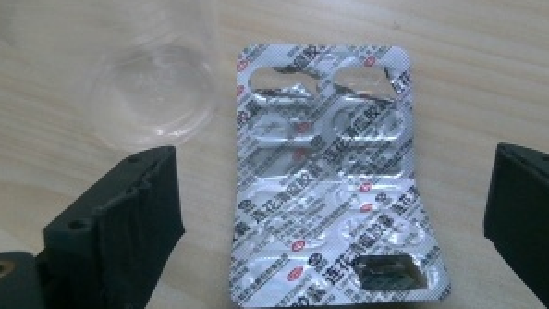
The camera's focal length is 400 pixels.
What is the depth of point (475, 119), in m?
0.15
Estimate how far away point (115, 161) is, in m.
0.14
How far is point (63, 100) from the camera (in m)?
0.15
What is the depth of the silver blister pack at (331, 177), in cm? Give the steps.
True size ≈ 5.5 cm
Edge pixels: (237, 177), (414, 177)
Size in the image = 414 - 237 = 177 px
Depth = focal length · true size / size in the image = 400 · 5.5 / 177 = 12.4 cm
